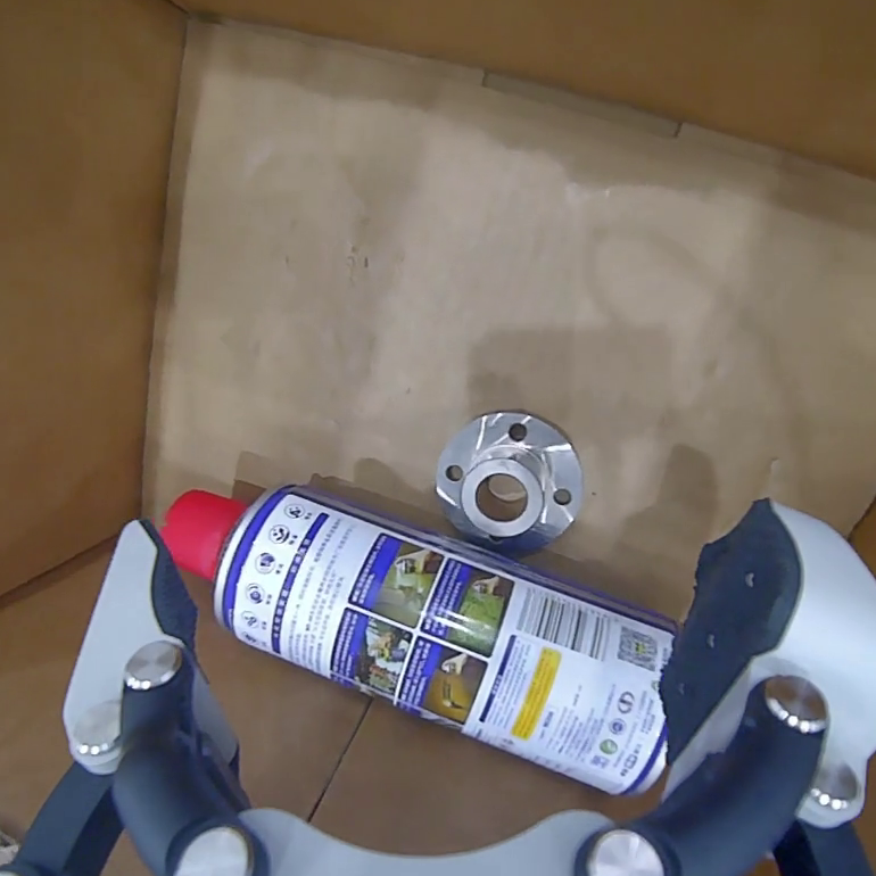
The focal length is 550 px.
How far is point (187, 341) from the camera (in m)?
0.23
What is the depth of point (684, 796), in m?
0.07
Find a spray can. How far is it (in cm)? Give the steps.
Pixel: (471, 641)
Endpoints: (392, 702), (452, 539)
Size in pixels = √((452 - 392)² + (702 - 539)²) = 174 px
Physical size ≈ 5.9 cm
Distance from the camera = focal length × physical size / size in pixels = 550 × 5.9 / 174 = 18.6 cm
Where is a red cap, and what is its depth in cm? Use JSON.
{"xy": [198, 523], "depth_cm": 20.3}
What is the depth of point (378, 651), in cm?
17.6
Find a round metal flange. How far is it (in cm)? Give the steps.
Pixel: (537, 498)
Endpoints: (460, 431), (561, 533)
Size in pixels = √((561 - 460)² + (533 - 431)²) = 144 px
Physical size ≈ 5.5 cm
Distance from the camera = focal length × physical size / size in pixels = 550 × 5.5 / 144 = 21.0 cm
